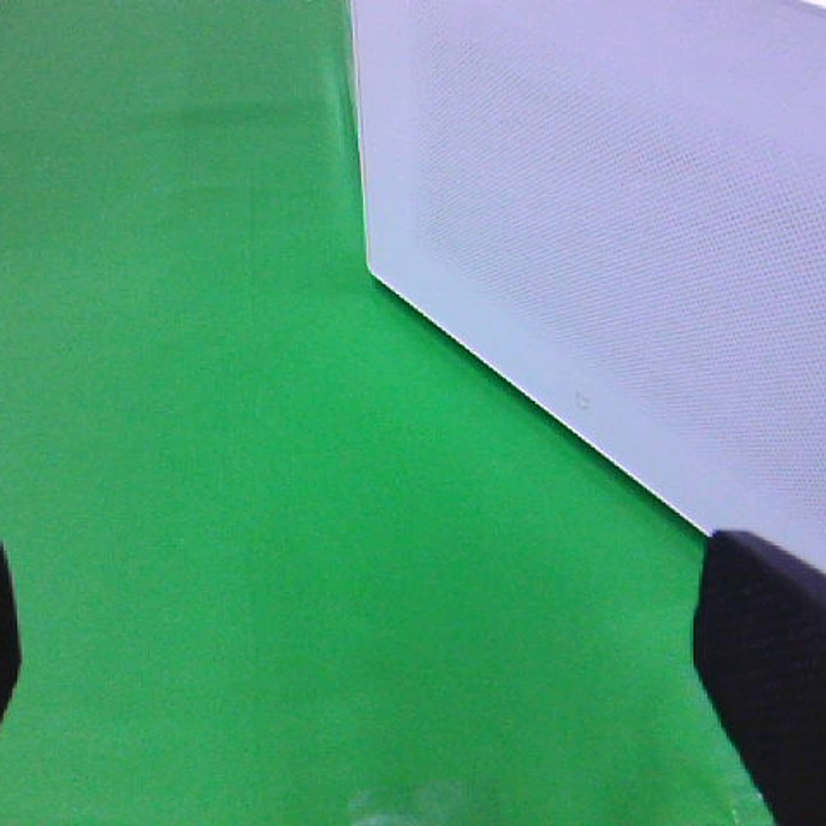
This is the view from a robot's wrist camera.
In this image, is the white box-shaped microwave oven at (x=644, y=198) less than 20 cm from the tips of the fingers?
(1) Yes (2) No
2
